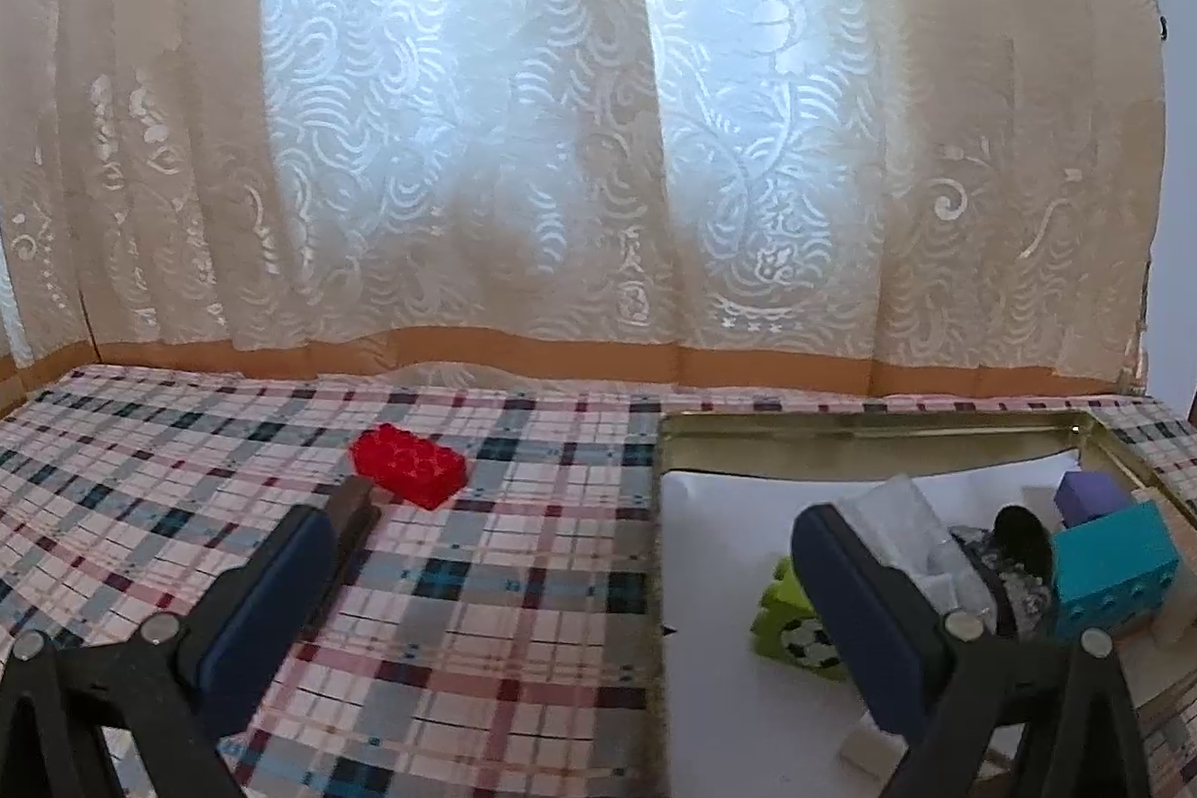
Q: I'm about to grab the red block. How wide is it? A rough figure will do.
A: Roughly 35 millimetres.
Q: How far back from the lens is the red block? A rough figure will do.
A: Roughly 280 millimetres.
